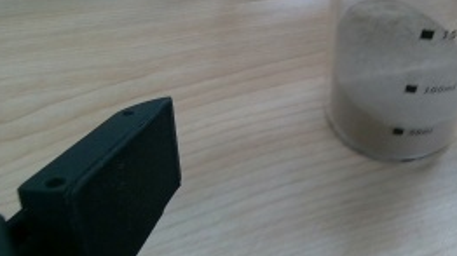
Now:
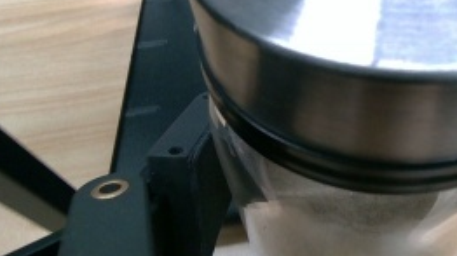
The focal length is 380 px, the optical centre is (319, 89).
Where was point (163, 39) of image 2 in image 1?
out of view
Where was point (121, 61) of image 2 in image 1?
out of view
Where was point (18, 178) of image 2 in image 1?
out of view
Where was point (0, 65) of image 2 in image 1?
out of view
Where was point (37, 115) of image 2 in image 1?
out of view
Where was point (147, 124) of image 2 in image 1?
out of view
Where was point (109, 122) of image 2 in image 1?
out of view
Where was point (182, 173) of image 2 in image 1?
out of view
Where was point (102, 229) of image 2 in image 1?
out of view
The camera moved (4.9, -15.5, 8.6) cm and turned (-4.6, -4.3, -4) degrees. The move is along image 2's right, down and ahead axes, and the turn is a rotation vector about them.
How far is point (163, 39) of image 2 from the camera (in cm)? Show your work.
In image 1: out of view, so can't triangulate
Estimated depth ≈ 21.2 cm
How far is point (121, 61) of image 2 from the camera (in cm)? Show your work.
In image 1: out of view, so can't triangulate
Estimated depth ≈ 21.6 cm
